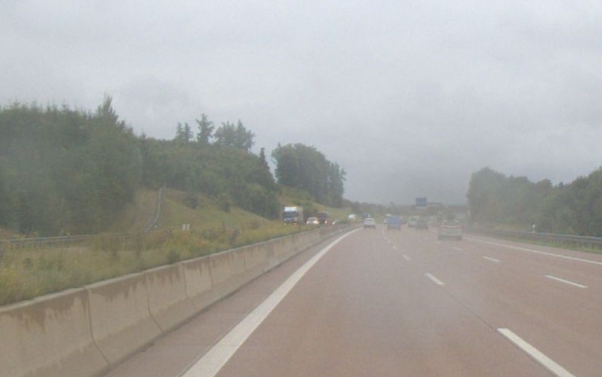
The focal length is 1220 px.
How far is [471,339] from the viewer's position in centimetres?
1567

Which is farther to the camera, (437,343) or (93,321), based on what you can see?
(437,343)

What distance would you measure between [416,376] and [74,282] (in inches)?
138

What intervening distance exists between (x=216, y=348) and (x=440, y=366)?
291 centimetres

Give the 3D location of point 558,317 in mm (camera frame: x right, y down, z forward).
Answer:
(4143, 1982, 19367)

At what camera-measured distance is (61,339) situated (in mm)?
10859

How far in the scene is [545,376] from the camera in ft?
39.3

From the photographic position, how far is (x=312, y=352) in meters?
14.0

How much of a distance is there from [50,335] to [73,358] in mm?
691

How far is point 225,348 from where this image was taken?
1441 centimetres

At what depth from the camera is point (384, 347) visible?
47.9ft

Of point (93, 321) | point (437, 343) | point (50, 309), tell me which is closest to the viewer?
point (50, 309)

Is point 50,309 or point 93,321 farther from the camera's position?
point 93,321

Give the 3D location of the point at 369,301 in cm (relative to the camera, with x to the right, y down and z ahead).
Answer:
(127, 201, 2257)

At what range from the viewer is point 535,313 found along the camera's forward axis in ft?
65.8

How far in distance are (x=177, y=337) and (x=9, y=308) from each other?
594cm

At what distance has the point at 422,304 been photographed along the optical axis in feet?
72.0

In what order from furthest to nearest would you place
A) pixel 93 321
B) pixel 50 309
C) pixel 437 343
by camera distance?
pixel 437 343 → pixel 93 321 → pixel 50 309

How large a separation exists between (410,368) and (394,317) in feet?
21.5

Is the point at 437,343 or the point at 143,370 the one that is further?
the point at 437,343

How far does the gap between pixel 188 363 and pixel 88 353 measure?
1492 mm

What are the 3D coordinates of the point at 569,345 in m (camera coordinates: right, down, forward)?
(3.40, 1.89, 15.16)

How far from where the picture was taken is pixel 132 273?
15.3m
